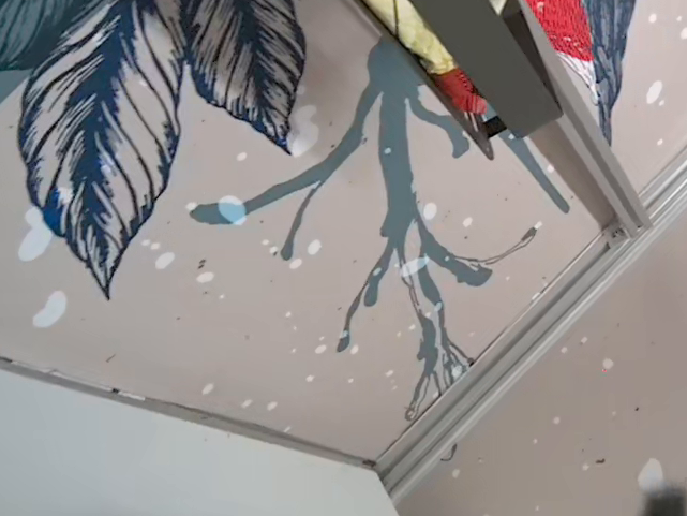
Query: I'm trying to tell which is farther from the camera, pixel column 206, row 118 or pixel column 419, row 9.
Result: pixel column 206, row 118
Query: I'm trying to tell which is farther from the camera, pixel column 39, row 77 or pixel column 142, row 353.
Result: pixel column 142, row 353
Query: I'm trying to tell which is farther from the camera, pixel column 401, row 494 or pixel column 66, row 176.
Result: pixel column 401, row 494
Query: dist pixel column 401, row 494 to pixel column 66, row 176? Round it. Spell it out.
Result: fifty-four centimetres
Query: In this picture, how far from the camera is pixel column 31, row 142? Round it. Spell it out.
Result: fifty-five centimetres
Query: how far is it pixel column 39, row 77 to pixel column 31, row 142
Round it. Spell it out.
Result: four centimetres
